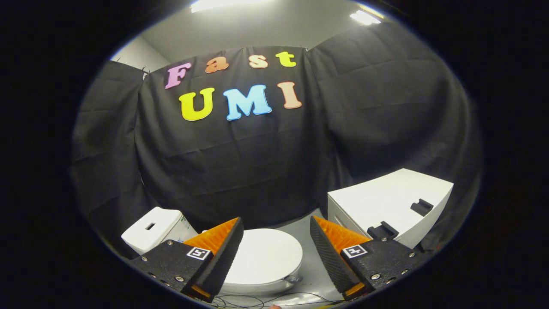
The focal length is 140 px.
Prompt: Which is closest to the camera between the spot at pixel (300, 218) and the white cabinet located at (386, 206)?
Response: the white cabinet located at (386, 206)

Prompt: So how far away from us is the spot at pixel (338, 119) in this picture? Answer in cm. Round it.
Response: 97 cm or so.

Prompt: The spot at pixel (287, 56) is how far from the white cabinet located at (386, 206)? Answer in cm. Round it.
Response: It's about 173 cm.

Prompt: How far is the spot at pixel (203, 203) from where the picture was taken? Answer in cm. Round it.
Response: The depth is 98 cm.

Prompt: Compared with the spot at pixel (287, 56), is the spot at pixel (190, 154) closer to the camera?
Response: Yep.

